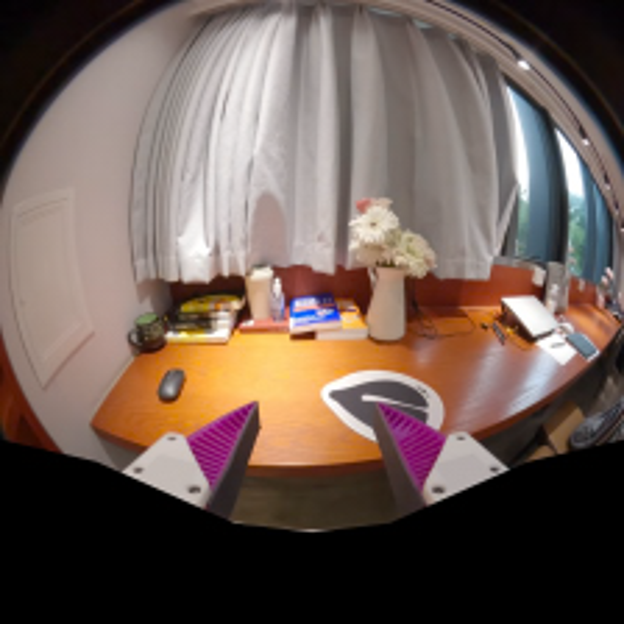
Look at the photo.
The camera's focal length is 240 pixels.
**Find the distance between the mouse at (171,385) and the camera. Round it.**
46 centimeters

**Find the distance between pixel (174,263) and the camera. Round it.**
57 centimeters

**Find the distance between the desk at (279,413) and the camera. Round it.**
45 centimeters

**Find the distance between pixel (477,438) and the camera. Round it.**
36 centimeters

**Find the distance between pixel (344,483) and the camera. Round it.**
105 centimeters

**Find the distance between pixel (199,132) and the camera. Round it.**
47 centimeters

